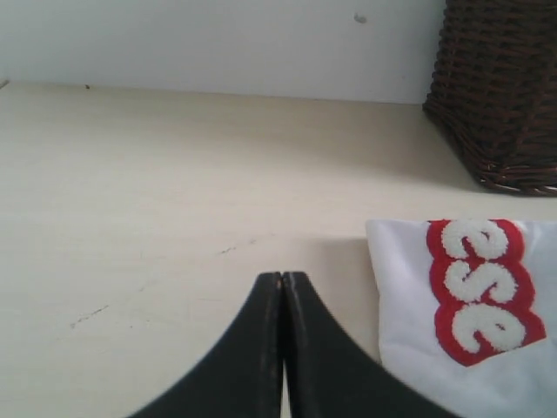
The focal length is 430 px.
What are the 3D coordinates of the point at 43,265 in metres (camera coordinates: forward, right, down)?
(0.359, -0.194, 0.063)

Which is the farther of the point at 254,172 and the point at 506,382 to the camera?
the point at 254,172

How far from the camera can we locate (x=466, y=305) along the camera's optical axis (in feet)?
1.043

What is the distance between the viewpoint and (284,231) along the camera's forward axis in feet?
1.357

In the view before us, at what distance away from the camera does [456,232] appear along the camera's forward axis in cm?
35.1

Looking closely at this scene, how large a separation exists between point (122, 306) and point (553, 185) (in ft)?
1.516

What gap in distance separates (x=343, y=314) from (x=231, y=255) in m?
0.110

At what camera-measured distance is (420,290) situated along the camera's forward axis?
1.084 ft

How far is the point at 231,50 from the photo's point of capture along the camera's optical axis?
0.653 m

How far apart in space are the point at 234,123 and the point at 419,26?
0.306 meters

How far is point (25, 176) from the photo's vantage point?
1.524 feet

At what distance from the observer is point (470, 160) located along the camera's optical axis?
20.57 inches

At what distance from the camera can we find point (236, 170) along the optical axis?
0.501 metres

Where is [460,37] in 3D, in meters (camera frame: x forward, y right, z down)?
(0.539, 0.229, -0.190)

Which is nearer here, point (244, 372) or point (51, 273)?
point (244, 372)

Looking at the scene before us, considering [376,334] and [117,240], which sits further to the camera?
[117,240]

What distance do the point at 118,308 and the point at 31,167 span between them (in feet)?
0.800

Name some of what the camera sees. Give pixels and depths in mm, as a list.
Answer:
- shirt (409, 297): 329 mm
- basket (505, 87): 454 mm
